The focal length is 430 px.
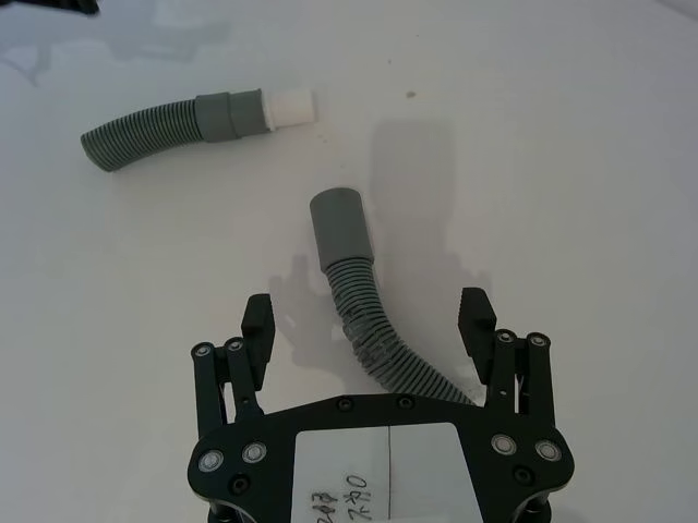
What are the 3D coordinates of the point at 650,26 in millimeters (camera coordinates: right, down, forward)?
(168, -132, 238)

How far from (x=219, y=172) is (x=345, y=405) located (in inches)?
6.49

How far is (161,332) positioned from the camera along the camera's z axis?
0.217 metres

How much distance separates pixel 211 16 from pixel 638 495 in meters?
0.340

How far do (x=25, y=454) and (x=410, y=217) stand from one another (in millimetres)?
220

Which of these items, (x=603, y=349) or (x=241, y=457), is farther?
(x=603, y=349)

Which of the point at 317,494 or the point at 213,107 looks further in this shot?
the point at 213,107

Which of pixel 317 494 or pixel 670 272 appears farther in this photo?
pixel 670 272

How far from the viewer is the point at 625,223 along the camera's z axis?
0.686 ft

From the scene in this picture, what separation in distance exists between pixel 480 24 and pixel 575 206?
0.121 metres

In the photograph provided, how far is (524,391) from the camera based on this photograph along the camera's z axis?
137 mm

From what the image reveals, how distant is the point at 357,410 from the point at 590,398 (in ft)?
0.435

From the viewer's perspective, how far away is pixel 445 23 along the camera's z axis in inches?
9.79

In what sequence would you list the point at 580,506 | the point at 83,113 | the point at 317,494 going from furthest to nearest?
the point at 83,113 → the point at 580,506 → the point at 317,494

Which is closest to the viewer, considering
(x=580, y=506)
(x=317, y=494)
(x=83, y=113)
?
(x=317, y=494)

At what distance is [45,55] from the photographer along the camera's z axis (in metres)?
0.266

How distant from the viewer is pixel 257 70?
0.252 meters

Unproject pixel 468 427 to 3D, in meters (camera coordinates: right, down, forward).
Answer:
(0.030, 0.042, 0.108)

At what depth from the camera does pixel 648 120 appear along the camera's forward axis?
0.733ft

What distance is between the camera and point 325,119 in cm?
23.9

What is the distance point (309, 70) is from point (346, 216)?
10.5 centimetres

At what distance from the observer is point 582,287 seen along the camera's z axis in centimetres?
20.3

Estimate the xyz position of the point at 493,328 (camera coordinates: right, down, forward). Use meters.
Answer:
(0.052, 0.025, 0.157)
